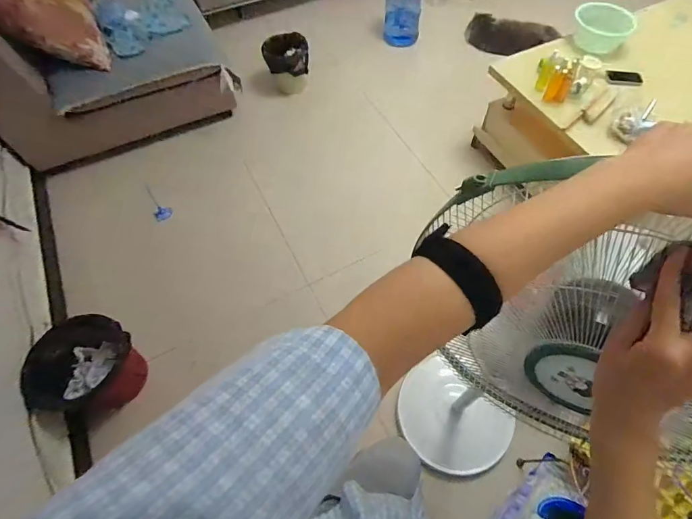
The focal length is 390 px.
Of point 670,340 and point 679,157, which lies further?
point 670,340

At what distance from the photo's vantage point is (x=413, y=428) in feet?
4.638

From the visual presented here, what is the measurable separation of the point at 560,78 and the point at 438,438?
151.1cm

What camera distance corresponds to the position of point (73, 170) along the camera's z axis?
1998mm

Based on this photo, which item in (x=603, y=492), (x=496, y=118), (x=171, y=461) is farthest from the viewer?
(x=496, y=118)

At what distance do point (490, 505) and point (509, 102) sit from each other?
180.5 cm

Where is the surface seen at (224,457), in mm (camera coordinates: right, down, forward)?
(-66, 110, 223)

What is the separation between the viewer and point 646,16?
1.929 m

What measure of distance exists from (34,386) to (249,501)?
1.508 metres

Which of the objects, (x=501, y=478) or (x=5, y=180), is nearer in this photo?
(x=501, y=478)

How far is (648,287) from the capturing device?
29.8 cm

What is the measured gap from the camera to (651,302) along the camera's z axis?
29.3cm

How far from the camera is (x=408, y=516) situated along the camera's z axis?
0.491 m

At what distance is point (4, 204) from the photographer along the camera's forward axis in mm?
1698

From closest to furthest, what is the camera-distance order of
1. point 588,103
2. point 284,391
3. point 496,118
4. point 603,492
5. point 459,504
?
point 284,391
point 603,492
point 459,504
point 588,103
point 496,118

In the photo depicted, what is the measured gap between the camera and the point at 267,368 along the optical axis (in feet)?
0.827

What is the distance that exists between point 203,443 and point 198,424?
1.1cm

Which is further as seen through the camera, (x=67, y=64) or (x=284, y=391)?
(x=67, y=64)

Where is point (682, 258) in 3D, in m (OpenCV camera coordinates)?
(0.270, -0.001, 0.285)

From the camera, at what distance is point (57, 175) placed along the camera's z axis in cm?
196.7

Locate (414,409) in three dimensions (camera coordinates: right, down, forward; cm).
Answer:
(26.4, 56.4, 143.6)

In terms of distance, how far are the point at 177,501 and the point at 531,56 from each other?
2182 mm

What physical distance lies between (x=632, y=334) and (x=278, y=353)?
0.928 feet
